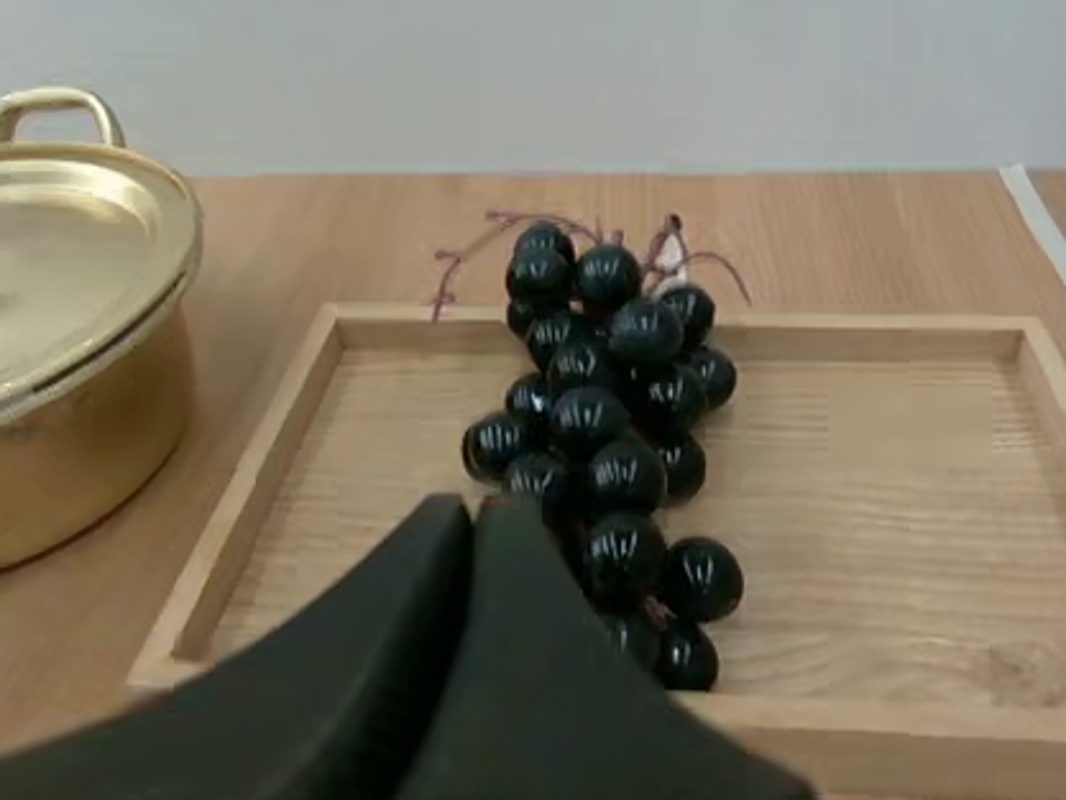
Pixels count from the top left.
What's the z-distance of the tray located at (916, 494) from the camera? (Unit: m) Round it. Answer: 0.30m
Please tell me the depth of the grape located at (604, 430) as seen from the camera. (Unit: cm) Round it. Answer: 26cm
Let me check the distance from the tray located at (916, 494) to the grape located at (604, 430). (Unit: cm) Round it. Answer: 11cm
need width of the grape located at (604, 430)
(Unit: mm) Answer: 20mm
